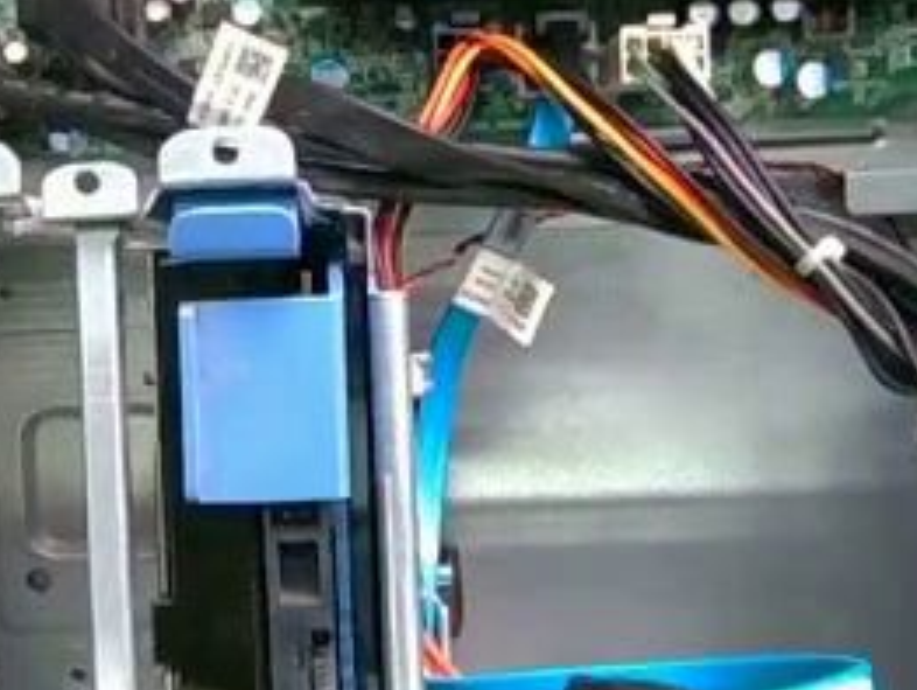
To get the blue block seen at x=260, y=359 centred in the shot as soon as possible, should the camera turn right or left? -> left
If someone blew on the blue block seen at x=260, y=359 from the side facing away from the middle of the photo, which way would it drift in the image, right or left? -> right
